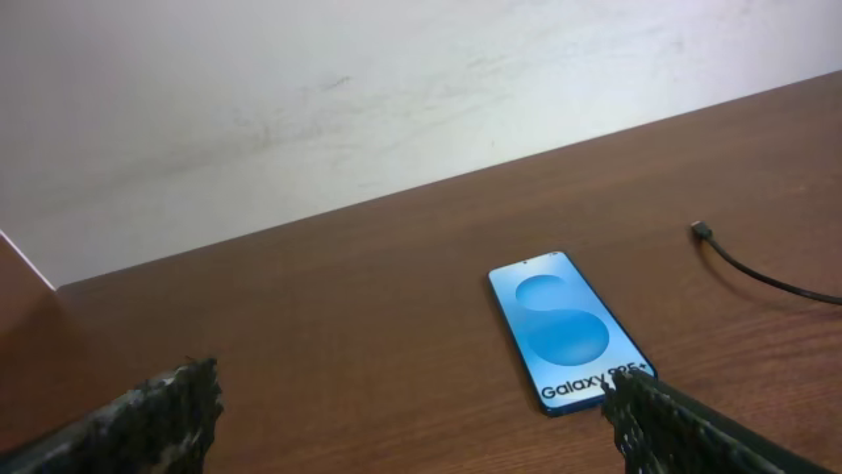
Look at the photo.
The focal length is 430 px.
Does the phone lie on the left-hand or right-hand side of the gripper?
right

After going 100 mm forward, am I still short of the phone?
yes

